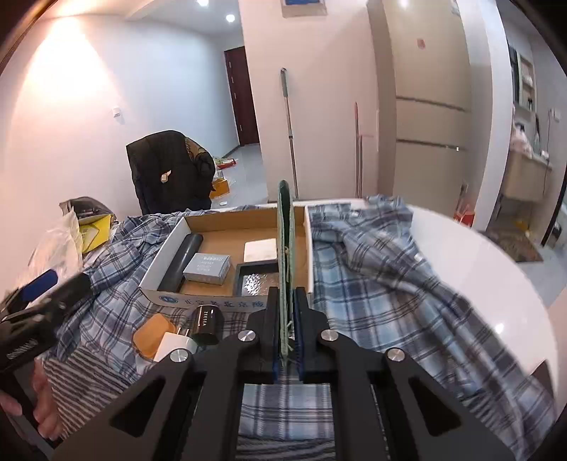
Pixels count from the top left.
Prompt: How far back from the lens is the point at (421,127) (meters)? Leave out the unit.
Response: 0.93

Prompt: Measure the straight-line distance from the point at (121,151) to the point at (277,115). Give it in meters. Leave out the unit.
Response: 1.47

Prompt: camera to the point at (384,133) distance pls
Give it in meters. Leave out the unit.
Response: 1.25

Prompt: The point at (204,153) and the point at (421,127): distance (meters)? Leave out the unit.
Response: 1.41

